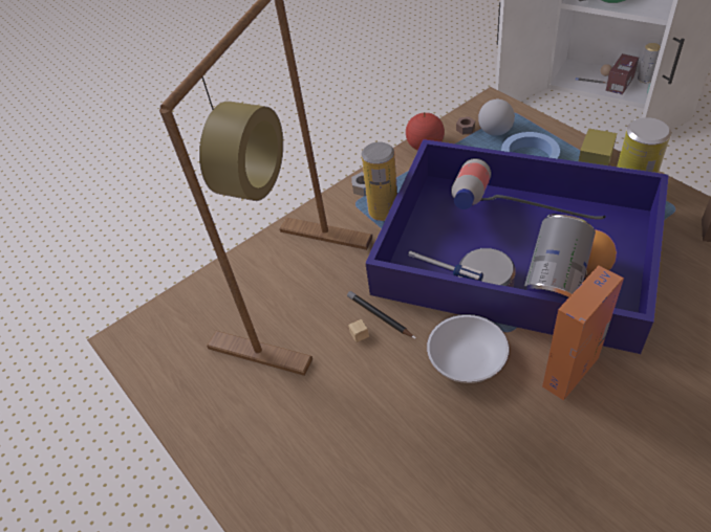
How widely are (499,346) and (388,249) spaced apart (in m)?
0.237

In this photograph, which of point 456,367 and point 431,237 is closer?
point 456,367

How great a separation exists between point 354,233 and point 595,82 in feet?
5.637

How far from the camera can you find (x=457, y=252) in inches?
41.47

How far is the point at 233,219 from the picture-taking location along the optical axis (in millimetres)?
2163

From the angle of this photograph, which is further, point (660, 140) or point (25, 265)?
point (25, 265)

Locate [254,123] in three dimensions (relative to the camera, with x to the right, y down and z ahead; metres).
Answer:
(-0.110, -0.156, 0.719)

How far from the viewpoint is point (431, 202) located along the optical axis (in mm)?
1138

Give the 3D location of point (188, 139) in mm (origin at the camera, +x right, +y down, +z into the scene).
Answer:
(-629, -475, 2486)

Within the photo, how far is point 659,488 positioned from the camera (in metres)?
0.770

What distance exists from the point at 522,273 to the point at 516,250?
4.9 cm

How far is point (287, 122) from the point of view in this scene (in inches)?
98.25

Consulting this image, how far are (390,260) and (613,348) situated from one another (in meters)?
0.362

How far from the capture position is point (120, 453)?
1628 mm

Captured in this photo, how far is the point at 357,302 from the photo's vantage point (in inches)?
39.48

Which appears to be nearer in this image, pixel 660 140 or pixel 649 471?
pixel 649 471

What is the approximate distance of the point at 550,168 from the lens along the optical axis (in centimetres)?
107.8
